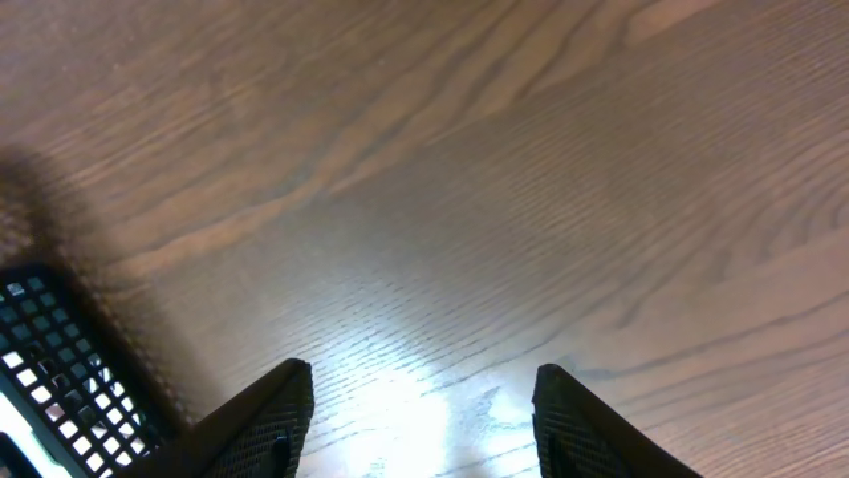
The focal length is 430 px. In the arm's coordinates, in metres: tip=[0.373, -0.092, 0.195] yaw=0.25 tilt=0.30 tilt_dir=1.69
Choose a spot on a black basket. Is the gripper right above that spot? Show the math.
Black basket: at (72, 383)
Spot straight below the gripper: (410, 247)
Error right in the picture ≈ -0.205 m
Error up in the picture ≈ -0.077 m
Picture right, in the arm's axes = (cos(yaw), sin(yaw)) = (cos(0.25), sin(0.25)) = (0.969, 0.247)
Picture up, in the arm's axes = (-sin(yaw), cos(yaw)) = (-0.247, 0.969)
Move = error right · picture right + error up · picture up = -0.205 · (0.969, 0.247) + (-0.077) · (-0.247, 0.969) = (-0.180, -0.125) m
Target = tip + move = (0.373, -0.092) + (-0.180, -0.125) = (0.193, -0.217) m
Length of the move = √((-0.180)² + (-0.125)²) = 0.219 m
Lined up (within 0.02 m)? 0.219 ≥ 0.02, so no
